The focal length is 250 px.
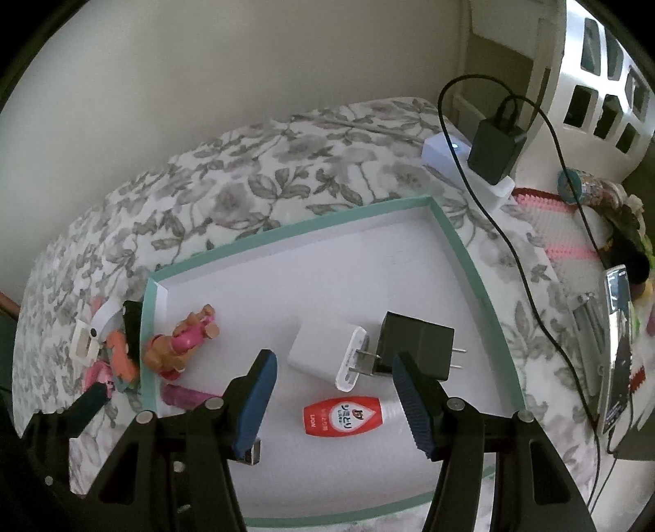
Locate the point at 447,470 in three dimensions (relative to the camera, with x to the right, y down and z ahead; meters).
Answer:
(0.029, 0.046, 0.046)

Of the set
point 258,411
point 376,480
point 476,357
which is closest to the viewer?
point 258,411

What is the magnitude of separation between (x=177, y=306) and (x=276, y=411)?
14.7 cm

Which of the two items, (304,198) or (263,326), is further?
(304,198)

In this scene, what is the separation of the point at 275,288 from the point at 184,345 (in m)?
0.093

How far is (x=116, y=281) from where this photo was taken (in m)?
0.255

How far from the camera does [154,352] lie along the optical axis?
0.164 metres

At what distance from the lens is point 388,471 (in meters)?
0.146

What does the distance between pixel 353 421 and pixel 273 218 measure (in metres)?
0.209

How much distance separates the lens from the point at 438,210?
0.205m

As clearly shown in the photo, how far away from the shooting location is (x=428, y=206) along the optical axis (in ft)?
0.710

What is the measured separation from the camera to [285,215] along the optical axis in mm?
257

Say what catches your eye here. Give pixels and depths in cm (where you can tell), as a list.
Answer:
- black adapter [495,147]: 17.6 cm
- phone [618,348]
- white lattice basket [606,82]
- white charger [319,354]: 16.1 cm
- black charger [418,344]: 15.7 cm
- pink-and-white mat [549,221]

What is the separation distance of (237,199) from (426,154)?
23.5 cm

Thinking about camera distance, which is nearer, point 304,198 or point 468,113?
point 304,198

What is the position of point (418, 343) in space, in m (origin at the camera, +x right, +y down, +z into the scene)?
(0.057, 0.036, 0.157)

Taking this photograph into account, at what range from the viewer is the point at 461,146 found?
241mm

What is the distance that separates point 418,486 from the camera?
0.449 ft
